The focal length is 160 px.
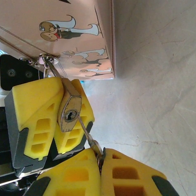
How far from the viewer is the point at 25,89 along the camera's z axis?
0.354ft

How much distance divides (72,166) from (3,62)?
15.1cm

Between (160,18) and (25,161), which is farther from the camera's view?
(160,18)

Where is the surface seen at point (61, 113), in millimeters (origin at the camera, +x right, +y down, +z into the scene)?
(-24, 10, 104)

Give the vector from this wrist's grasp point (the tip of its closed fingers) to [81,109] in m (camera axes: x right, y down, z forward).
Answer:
(-0.014, -0.027, 0.027)

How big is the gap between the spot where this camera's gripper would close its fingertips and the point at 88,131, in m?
0.050

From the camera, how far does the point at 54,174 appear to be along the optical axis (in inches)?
2.57

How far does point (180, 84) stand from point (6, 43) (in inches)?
5.57

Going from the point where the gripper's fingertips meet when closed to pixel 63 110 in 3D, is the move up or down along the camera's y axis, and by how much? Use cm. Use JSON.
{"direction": "up", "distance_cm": 2.8}

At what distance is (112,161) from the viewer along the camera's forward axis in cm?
7.5

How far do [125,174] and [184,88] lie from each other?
98 mm

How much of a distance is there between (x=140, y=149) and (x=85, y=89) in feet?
0.871

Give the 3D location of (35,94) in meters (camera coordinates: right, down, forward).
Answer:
(-0.041, -0.002, 0.104)

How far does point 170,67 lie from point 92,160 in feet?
0.390

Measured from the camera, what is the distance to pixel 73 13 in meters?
0.085

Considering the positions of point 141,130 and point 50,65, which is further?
point 141,130

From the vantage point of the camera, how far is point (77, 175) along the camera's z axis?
0.073 metres

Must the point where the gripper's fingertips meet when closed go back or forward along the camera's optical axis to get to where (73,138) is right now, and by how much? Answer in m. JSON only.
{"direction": "forward", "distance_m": 0.042}

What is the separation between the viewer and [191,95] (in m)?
0.130

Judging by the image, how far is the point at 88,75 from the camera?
20.9 cm

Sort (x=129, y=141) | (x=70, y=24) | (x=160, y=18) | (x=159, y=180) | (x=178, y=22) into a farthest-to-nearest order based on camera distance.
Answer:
(x=129, y=141), (x=160, y=18), (x=178, y=22), (x=70, y=24), (x=159, y=180)

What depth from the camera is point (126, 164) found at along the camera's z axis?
0.237 feet

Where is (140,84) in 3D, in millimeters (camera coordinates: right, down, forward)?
(52, -17, 196)

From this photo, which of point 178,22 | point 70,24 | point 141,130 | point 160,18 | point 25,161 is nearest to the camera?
point 70,24

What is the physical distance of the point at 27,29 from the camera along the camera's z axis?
0.097 meters

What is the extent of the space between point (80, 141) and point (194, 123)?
0.312 ft

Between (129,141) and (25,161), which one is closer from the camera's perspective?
(25,161)
